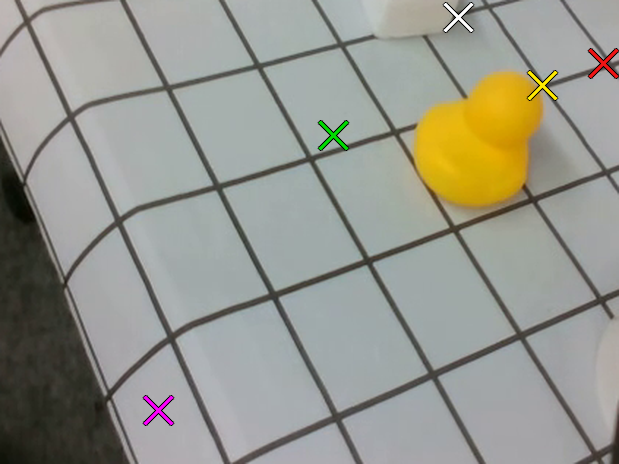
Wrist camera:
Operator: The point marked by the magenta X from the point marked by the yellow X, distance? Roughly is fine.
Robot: 235 millimeters
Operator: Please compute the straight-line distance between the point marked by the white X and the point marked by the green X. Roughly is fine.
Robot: 105 millimeters
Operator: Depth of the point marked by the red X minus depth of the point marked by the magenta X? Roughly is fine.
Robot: 121 millimeters
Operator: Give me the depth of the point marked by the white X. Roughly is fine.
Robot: 429 millimeters
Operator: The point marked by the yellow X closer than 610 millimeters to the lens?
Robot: Yes
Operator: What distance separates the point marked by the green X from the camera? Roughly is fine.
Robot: 375 millimeters
